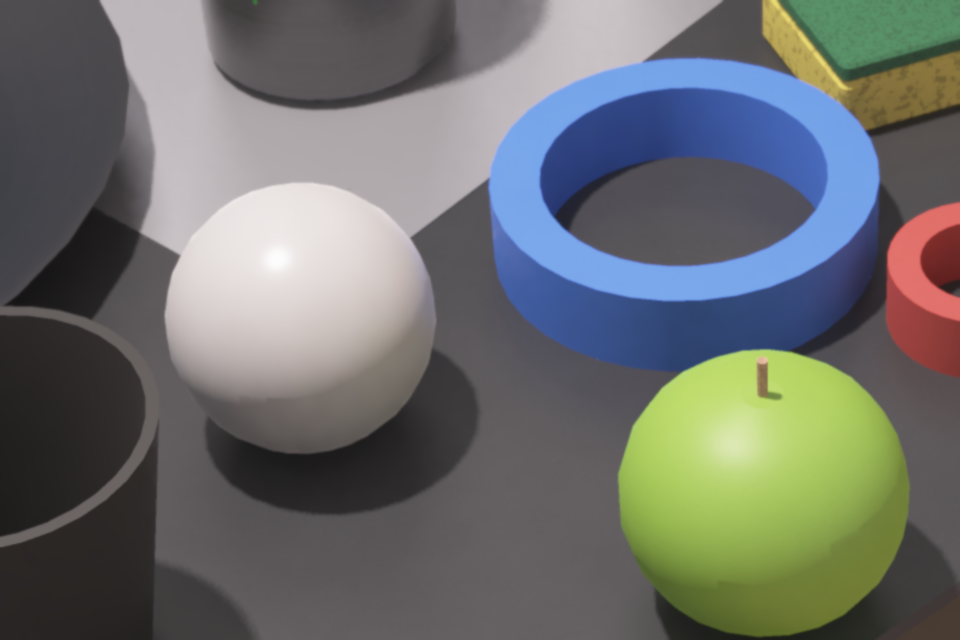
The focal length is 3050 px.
**Question:** What's the 3D distance the point at <242, 57> to the ball seen at <300, 318>?
(A) 26.3 centimetres
(B) 16.9 centimetres
(C) 63.9 centimetres
(D) 41.0 centimetres
**Answer:** (B) 16.9 centimetres

**Question:** How far does the ball seen at <300, 318> lie from the point of view of this shot?
(A) 25.7 centimetres
(B) 72.2 centimetres
(C) 43.1 centimetres
**Answer:** (B) 72.2 centimetres

**Question:** Need depth of the point at <4, 418> from the camera.
(A) 71.2 centimetres
(B) 38.9 centimetres
**Answer:** (A) 71.2 centimetres

**Question:** Report the depth value at the point at <740, 302>.
(A) 47.6 centimetres
(B) 76.7 centimetres
(C) 123.7 centimetres
(D) 199.3 centimetres
**Answer:** (B) 76.7 centimetres

**Question:** What's the camera's distance to the point at <242, 57>?
(A) 32.7 centimetres
(B) 53.4 centimetres
(C) 142.3 centimetres
(D) 87.1 centimetres
**Answer:** (D) 87.1 centimetres

**Question:** Compared with the point at <38, 555>, is the point at <170, 18> closer to the camera?
(A) Yes
(B) No
**Answer:** (B) No

**Question:** How far is the point at <198, 173> to the point at <170, 18>?
(A) 5.3 centimetres
(B) 11.2 centimetres
(C) 7.7 centimetres
(D) 3.7 centimetres
**Answer:** (C) 7.7 centimetres

